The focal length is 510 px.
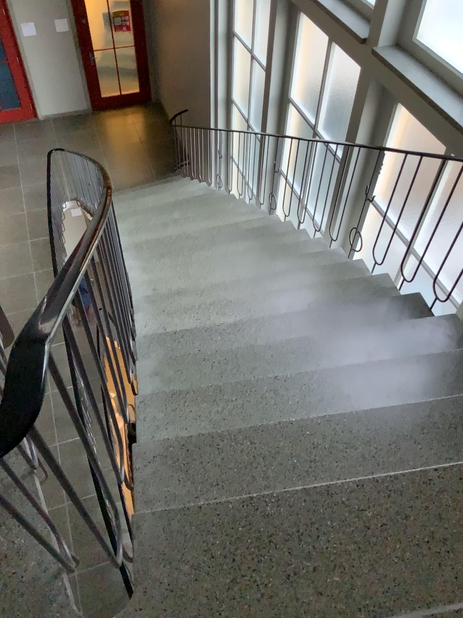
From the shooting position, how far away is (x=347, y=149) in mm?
3846

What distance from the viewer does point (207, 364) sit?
94.3 inches

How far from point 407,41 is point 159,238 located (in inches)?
102

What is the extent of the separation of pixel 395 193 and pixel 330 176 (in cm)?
68

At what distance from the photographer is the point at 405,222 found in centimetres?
355

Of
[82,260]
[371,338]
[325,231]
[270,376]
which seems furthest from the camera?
[325,231]

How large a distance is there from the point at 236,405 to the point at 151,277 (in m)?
1.95

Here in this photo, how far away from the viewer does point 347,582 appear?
4.35ft

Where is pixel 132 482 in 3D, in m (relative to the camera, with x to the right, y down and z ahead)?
(-0.31, 0.57, 1.63)

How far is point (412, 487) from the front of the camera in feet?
4.88

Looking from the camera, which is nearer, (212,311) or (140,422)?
(140,422)

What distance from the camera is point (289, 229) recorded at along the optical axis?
468 centimetres

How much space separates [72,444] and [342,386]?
1.37m

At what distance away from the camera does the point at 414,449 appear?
1.74 metres

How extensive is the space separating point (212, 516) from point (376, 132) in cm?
315

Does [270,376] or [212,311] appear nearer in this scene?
[270,376]

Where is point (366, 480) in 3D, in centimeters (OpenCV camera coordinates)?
(40, 52, 151)

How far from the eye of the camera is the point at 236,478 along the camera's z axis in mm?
1650

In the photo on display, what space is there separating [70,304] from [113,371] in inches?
22.1

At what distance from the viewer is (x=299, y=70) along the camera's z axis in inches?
182

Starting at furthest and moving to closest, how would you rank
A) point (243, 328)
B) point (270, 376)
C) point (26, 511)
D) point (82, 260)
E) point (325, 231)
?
point (325, 231) → point (243, 328) → point (270, 376) → point (82, 260) → point (26, 511)

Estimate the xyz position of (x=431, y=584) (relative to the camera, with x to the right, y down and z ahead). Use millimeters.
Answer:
(521, 729, 1325)

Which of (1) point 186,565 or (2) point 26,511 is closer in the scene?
(2) point 26,511
